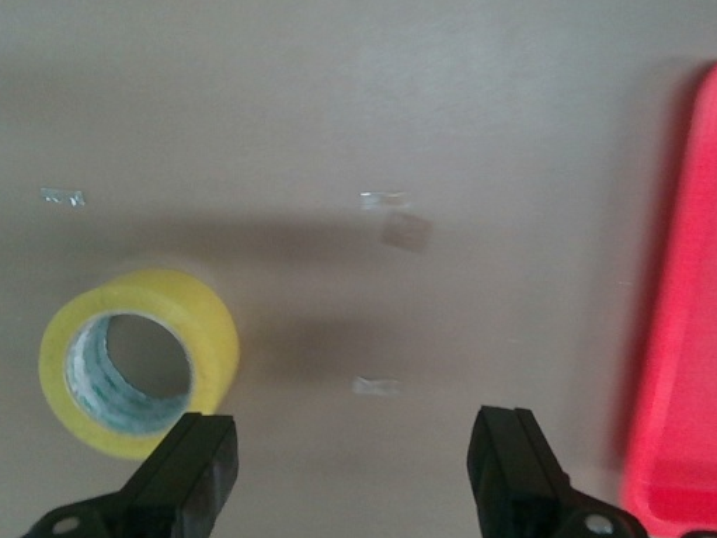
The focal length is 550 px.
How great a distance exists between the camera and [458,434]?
390 mm

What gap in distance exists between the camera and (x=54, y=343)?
0.332 meters

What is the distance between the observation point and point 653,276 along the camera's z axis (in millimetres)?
358

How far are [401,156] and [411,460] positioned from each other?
21.6 centimetres

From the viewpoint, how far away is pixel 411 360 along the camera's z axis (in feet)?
1.242

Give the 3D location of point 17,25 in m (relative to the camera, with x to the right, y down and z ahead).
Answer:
(-0.209, -0.149, 0.339)

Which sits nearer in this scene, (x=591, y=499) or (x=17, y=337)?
(x=591, y=499)

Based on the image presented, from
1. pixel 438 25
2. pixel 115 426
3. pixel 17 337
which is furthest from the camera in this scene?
pixel 17 337

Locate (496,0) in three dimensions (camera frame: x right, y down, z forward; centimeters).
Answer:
(8.5, -16.6, 32.4)

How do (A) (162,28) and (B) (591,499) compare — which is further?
(A) (162,28)

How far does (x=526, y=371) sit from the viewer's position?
377 mm

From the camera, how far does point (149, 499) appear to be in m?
0.125

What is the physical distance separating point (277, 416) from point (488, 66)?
0.906ft

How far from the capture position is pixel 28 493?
411 millimetres

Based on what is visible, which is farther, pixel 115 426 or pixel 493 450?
pixel 115 426

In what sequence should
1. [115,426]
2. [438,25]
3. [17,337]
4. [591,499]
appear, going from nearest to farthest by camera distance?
[591,499] < [438,25] < [115,426] < [17,337]

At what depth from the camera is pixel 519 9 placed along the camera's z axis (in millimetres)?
325

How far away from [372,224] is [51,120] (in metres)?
0.214

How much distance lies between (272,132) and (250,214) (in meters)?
0.055

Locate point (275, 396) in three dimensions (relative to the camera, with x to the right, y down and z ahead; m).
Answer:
(-0.058, 0.089, 0.388)

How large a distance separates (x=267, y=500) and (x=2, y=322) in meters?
0.221

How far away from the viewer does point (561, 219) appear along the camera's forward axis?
13.86 inches

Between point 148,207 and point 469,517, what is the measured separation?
12.50 inches
